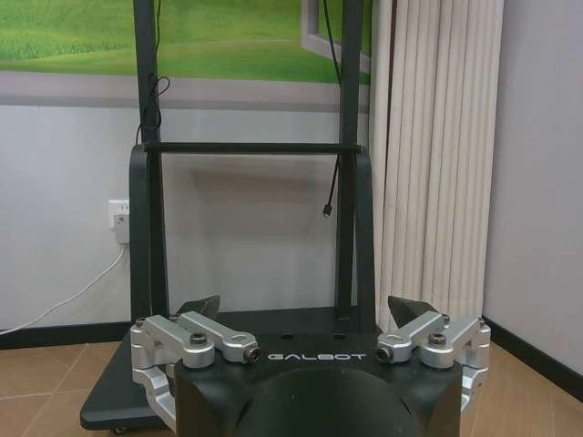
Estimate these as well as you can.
| depth to the surface at <21, 292> | 100.1 cm |
| nearer the camera, the black TV stand at <250, 148> or the surface at <166, 210> | The black TV stand at <250, 148> |
